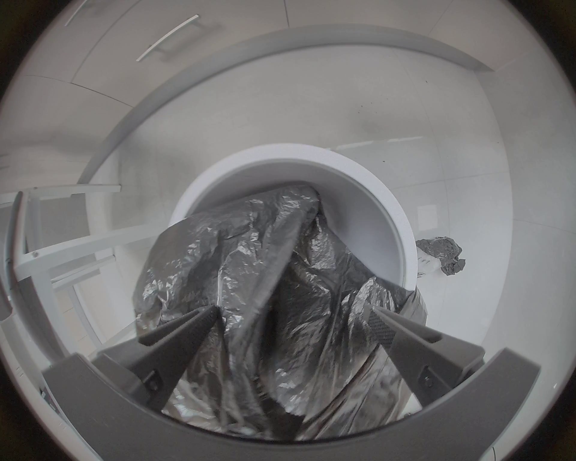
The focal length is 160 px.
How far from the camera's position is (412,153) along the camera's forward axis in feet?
0.952

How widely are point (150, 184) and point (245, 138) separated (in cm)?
35.2

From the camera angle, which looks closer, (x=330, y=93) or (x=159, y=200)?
(x=330, y=93)

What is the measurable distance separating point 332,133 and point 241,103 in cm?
24.1

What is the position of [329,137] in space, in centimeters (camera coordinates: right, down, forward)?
(9.6, -20.9, 31.1)

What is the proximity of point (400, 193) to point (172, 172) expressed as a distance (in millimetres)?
611

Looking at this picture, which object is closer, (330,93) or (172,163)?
(330,93)

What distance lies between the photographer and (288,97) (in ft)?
0.991

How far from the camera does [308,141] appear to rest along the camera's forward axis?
31.9cm

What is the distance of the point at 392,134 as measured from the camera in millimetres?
289

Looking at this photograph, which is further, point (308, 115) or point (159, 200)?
point (159, 200)

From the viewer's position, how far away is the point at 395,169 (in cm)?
30.4

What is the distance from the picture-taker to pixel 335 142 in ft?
1.022

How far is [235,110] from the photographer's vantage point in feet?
1.055

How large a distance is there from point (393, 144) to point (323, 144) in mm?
172

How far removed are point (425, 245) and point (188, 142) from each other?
66.1cm

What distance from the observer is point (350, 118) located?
0.296 metres

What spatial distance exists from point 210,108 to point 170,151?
0.172 metres

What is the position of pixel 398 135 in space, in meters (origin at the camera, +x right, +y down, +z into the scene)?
(0.268, -0.226, 0.287)

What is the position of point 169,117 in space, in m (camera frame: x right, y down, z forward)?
(-0.373, -0.354, 0.344)

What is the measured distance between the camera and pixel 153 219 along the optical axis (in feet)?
1.323
